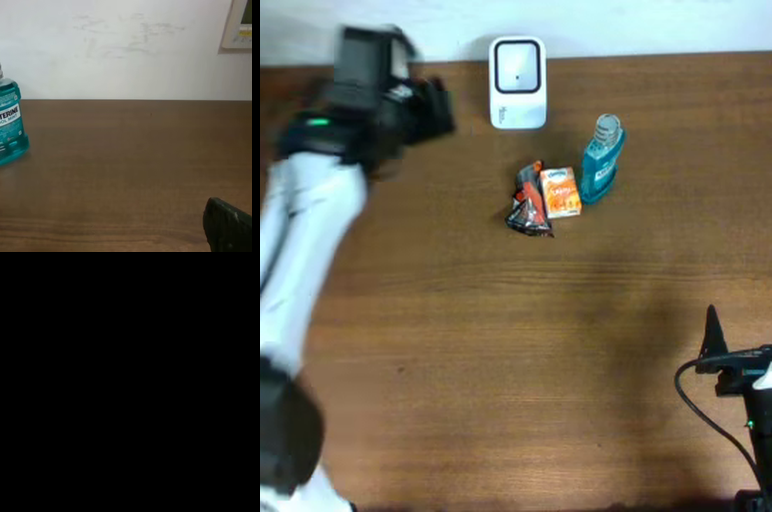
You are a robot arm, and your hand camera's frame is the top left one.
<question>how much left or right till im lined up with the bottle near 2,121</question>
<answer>left: 14.2 cm</answer>
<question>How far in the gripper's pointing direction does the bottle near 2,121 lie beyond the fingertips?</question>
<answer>25.0 cm</answer>
